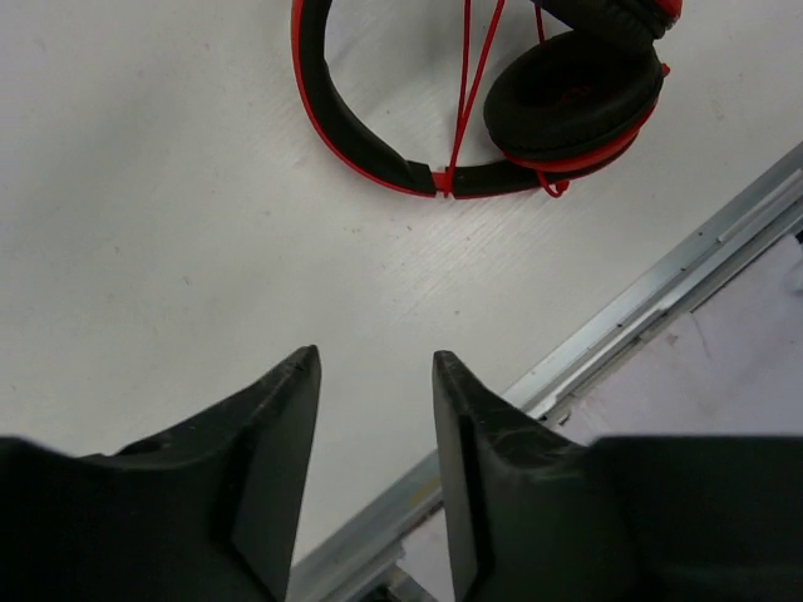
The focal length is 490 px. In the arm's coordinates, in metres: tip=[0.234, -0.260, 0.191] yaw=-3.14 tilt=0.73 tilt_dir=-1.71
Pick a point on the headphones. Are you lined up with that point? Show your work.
Headphones: pixel (572, 100)
Spot straight below the gripper: (352, 287)
Offset right in the image: about 0.106 m
Offset up in the image: about 0.101 m
Image right, in the arm's axes = (cos(yaw), sin(yaw)) = (cos(-3.14), sin(-3.14)) = (-1.000, -0.002)
Image up, in the arm's axes = (-sin(yaw), cos(yaw)) = (0.002, -1.000)
Move = offset right * image right + offset up * image up = 0.106 * (-1.000, -0.002) + 0.101 * (0.002, -1.000) = (-0.106, -0.101) m
Goal = tip + move = (0.234, -0.260) + (-0.106, -0.101) = (0.128, -0.361) m
Length of the move = sqrt((-0.106)^2 + (-0.101)^2) = 0.146 m
Lined up (within 0.02 m)? 0.146 >= 0.02, so no
